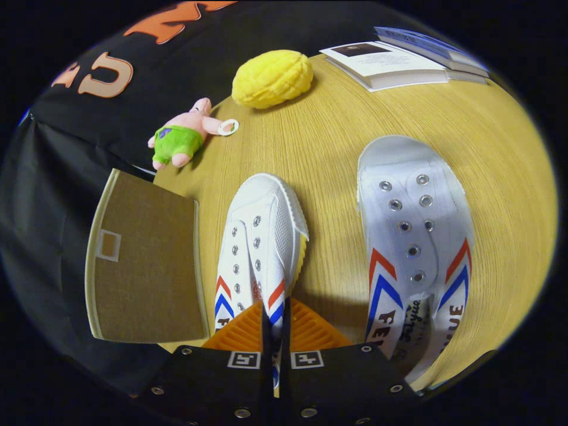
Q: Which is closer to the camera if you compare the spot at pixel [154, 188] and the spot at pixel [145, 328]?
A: The spot at pixel [145, 328].
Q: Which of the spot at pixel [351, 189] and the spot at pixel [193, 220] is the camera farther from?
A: The spot at pixel [193, 220].
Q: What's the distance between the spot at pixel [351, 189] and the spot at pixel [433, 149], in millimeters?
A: Around 93 millimeters.
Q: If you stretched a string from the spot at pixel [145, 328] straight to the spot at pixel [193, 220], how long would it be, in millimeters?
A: Around 214 millimeters.
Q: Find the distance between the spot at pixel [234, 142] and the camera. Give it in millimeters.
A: Around 292 millimeters.
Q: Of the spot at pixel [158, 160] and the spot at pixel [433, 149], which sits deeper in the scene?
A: The spot at pixel [158, 160].
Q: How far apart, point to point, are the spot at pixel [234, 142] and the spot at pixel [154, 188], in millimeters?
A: Around 156 millimeters.
